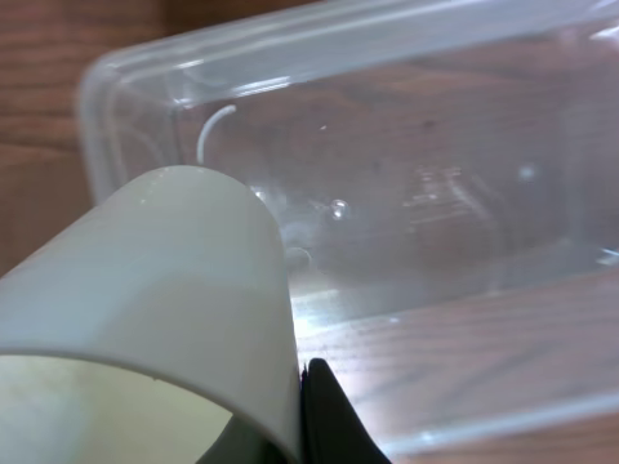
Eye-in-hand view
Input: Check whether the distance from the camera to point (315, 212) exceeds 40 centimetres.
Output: No.
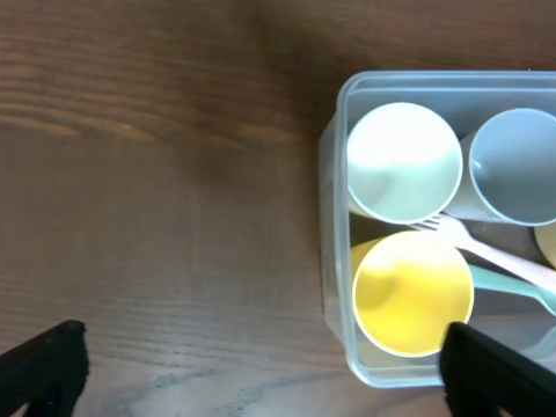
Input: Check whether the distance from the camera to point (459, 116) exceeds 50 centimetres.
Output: No.
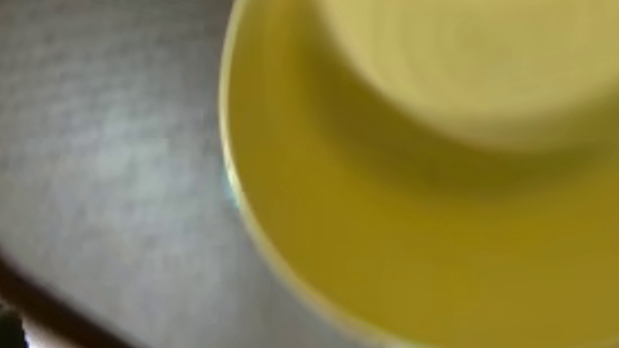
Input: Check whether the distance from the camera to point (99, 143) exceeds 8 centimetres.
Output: Yes.
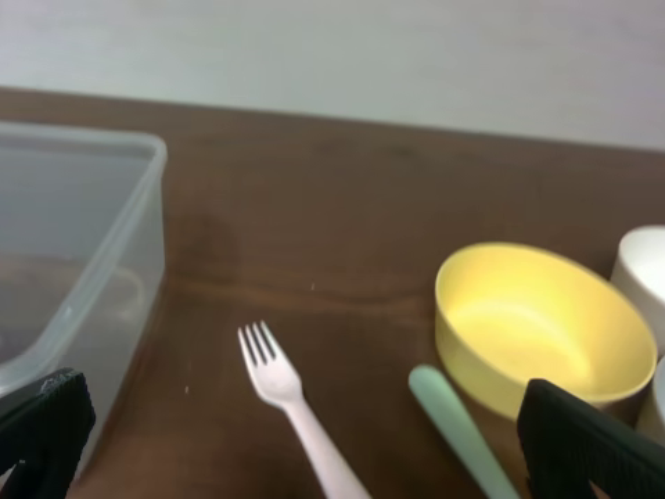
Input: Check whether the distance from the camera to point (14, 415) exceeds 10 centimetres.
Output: No.
